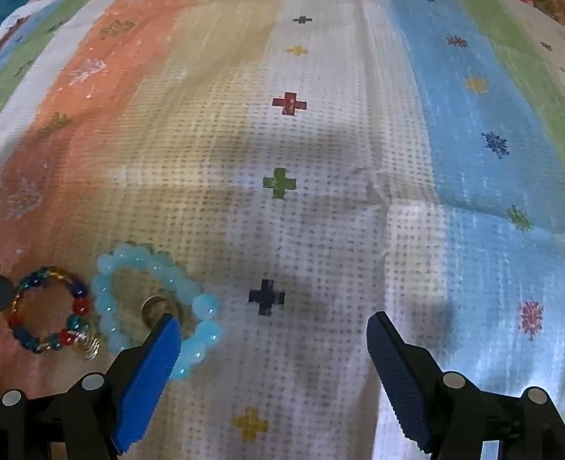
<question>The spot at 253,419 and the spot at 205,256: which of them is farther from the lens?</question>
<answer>The spot at 205,256.</answer>
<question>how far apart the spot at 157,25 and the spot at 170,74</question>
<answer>3.7 in.</answer>
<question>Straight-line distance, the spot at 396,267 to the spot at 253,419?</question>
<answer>3.7 in.</answer>
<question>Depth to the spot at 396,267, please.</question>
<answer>5.4 in.</answer>
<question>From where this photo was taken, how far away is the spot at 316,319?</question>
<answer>5.2 in.</answer>
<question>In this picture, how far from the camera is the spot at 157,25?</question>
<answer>9.3 in.</answer>
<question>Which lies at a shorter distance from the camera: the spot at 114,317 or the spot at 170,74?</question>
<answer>The spot at 114,317.</answer>
